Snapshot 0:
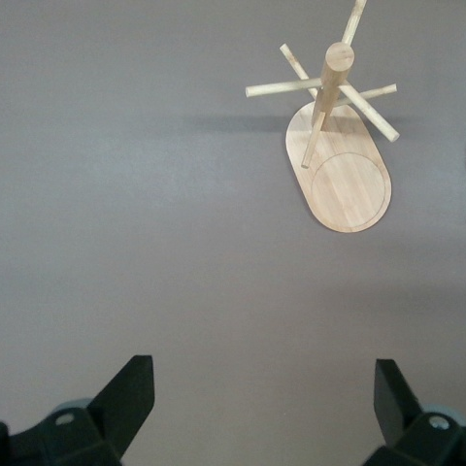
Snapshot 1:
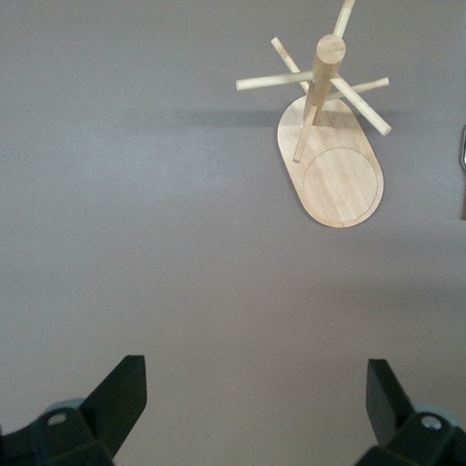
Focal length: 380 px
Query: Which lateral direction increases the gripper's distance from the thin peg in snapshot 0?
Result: Left
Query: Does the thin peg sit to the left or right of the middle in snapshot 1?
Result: Right
